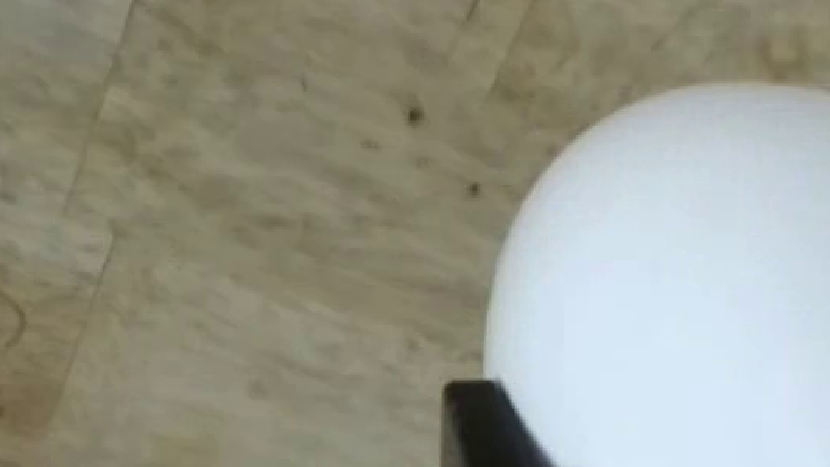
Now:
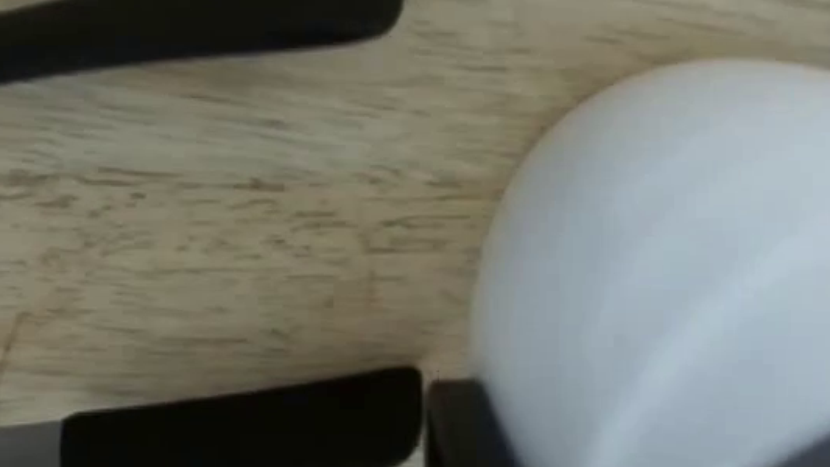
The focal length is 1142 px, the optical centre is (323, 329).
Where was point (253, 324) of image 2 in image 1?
out of view
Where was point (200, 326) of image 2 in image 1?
out of view
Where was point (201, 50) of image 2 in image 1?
out of view
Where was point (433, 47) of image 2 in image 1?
out of view
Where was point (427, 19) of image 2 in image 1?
out of view
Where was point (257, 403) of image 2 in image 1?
out of view
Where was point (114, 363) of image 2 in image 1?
out of view
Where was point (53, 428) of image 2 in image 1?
out of view
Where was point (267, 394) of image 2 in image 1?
out of view
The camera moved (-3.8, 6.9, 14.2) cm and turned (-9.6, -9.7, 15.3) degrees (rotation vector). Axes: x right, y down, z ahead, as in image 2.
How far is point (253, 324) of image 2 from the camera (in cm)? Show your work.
Same point in image 1: out of view, so can't triangulate
Depth by eye ~ 22.4 cm
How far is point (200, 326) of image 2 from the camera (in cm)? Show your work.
Same point in image 1: out of view, so can't triangulate
Depth by eye ~ 22.3 cm
